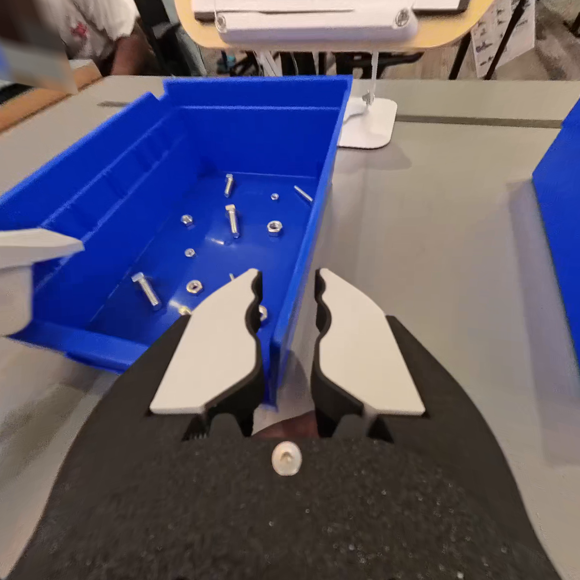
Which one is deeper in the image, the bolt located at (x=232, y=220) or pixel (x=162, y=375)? The bolt located at (x=232, y=220).
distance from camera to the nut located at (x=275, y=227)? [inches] 10.7 inches.
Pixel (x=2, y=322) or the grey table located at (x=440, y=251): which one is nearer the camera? Pixel (x=2, y=322).
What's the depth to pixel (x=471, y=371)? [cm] 17.5 centimetres.
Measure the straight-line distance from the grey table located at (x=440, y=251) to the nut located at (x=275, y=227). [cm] 16.9 centimetres.
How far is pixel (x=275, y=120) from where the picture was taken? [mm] 277 millimetres.
